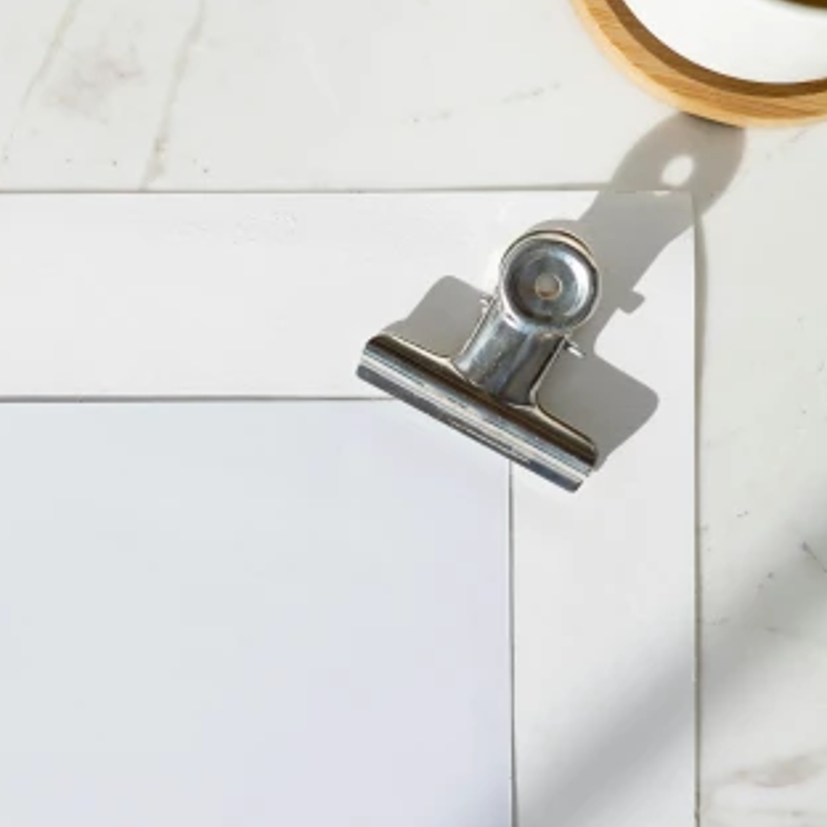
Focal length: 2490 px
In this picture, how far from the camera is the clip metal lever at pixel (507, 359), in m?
Its depth is about 0.567 m.
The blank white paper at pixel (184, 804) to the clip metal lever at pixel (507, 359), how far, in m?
That's roughly 0.129 m.
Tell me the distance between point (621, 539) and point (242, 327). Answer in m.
Estimated: 0.102 m.
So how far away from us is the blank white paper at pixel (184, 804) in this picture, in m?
It's roughly 0.589 m from the lens.
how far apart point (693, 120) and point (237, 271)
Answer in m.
Estimated: 0.113 m.
